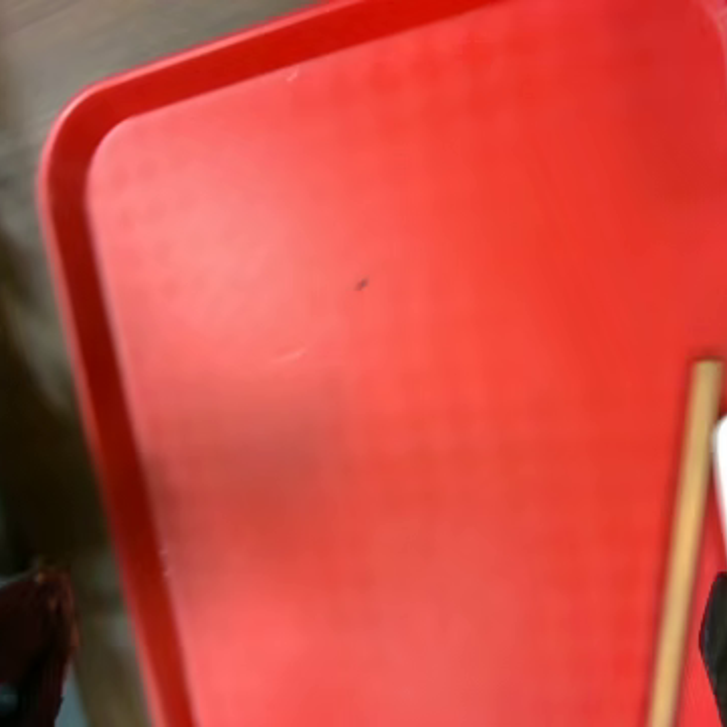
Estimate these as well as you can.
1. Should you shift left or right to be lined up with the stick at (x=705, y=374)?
right
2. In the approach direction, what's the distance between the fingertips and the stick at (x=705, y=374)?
13.3 centimetres
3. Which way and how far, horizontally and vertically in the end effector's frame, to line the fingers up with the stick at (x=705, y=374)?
right by 10.9 centimetres, down by 2.7 centimetres
